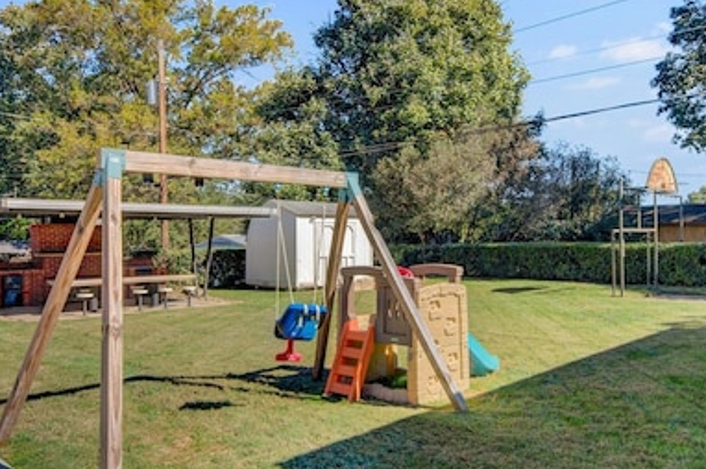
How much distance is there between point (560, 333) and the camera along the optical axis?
28.2ft

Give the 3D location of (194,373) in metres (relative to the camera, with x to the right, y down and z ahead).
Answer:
(-1.63, 1.46, 6.75)

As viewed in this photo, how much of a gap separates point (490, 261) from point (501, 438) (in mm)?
16238

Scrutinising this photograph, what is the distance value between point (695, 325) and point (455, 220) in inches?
507

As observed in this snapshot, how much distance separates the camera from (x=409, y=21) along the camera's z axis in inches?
942

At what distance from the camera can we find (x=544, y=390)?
540 cm

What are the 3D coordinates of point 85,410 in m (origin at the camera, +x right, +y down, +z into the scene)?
(-2.17, 1.45, 5.39)

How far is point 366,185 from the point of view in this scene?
2352 centimetres

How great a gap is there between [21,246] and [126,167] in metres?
24.1

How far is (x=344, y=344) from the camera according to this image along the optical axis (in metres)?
5.71

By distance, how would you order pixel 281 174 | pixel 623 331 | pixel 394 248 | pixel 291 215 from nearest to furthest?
1. pixel 281 174
2. pixel 623 331
3. pixel 291 215
4. pixel 394 248

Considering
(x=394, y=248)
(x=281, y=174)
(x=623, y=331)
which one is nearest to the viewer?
(x=281, y=174)

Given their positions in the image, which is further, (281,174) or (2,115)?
(2,115)

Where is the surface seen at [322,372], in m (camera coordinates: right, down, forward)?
(-0.29, 1.38, 6.38)

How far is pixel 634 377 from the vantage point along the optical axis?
569cm

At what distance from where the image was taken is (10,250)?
24652 millimetres

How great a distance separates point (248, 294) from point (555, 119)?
29.8ft

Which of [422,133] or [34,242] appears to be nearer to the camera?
[34,242]

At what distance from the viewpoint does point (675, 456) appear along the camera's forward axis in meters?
3.58

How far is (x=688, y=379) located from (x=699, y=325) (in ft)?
12.1

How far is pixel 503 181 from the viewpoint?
76.6 ft

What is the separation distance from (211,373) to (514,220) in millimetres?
17962

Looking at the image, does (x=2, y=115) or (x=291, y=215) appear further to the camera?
(x=2, y=115)
